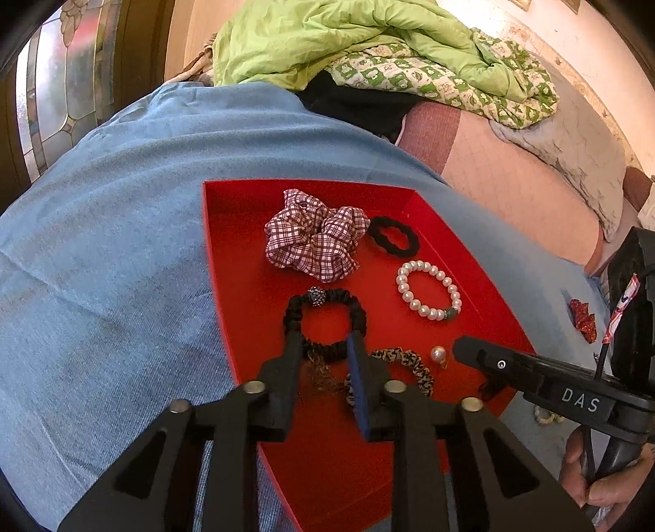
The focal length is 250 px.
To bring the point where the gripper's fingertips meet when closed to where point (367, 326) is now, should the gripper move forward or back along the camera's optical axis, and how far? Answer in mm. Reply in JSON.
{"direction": "forward", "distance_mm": 44}

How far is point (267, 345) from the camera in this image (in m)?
0.144

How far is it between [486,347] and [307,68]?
0.575 metres

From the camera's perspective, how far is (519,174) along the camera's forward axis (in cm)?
42.6

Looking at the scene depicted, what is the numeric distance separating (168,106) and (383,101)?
436 millimetres

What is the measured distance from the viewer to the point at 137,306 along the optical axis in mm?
129

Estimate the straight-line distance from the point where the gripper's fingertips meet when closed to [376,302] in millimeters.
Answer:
73

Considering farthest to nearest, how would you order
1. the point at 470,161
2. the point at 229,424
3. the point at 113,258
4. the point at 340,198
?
the point at 470,161 → the point at 340,198 → the point at 113,258 → the point at 229,424

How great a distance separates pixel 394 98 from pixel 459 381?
1.753 feet

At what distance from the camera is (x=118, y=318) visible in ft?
0.387

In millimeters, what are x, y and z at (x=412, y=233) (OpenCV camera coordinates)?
(93, -43, 255)

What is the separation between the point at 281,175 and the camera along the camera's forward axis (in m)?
0.258

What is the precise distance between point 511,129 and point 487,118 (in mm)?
63

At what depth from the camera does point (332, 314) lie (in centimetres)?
17.0

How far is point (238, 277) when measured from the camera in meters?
0.166

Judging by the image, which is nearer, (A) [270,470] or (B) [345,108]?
(A) [270,470]

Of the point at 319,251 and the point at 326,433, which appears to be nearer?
the point at 326,433

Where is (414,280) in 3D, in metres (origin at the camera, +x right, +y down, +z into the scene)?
(0.082, 0.006, 0.222)

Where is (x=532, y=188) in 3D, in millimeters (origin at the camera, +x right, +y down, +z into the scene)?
(506, -208, 431)

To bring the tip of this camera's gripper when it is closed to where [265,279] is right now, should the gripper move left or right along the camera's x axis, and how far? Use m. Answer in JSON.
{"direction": "left", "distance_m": 0.042}

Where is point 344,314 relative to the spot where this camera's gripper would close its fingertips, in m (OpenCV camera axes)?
(0.013, -0.006, 0.042)

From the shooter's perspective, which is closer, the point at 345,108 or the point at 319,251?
the point at 319,251

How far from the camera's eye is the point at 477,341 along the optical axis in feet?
0.450

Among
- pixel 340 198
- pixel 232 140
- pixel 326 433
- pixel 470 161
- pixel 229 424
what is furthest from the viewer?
pixel 470 161

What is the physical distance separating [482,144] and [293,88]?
418 mm

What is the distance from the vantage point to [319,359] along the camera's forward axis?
140 mm

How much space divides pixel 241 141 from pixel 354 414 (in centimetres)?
32.0
